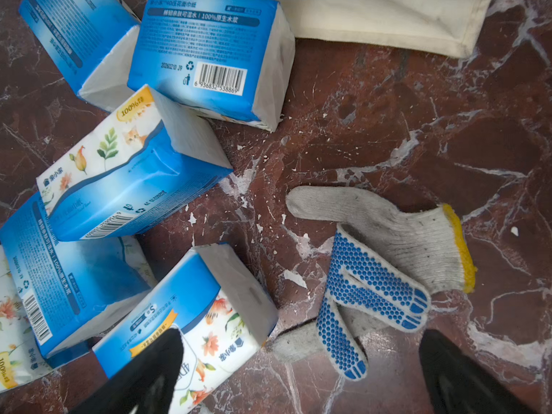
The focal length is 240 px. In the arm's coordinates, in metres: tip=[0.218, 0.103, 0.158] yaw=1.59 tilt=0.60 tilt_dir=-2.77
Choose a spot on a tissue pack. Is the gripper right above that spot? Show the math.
Tissue pack: pixel (210, 299)
Going straight down, the gripper lands at: (333, 273)
Gap right in the image ≈ -0.090 m
Gap up in the image ≈ -0.013 m
Image right, in the arm's axes = (cos(yaw), sin(yaw)) = (cos(1.59), sin(1.59)) = (-0.019, 1.000)
Image up, in the arm's axes = (-sin(yaw), cos(yaw)) = (-1.000, -0.019)
Move = gap right * image right + gap up * image up = -0.090 * (-0.019, 1.000) + (-0.013) * (-1.000, -0.019) = (0.015, -0.090) m
Goal = tip + move = (0.218, 0.103) + (0.015, -0.090) = (0.233, 0.013) m
Distance to move = sqrt(0.015^2 + (-0.090)^2) = 0.091 m
Lined up (within 0.02 m)? 0.091 >= 0.02, so no
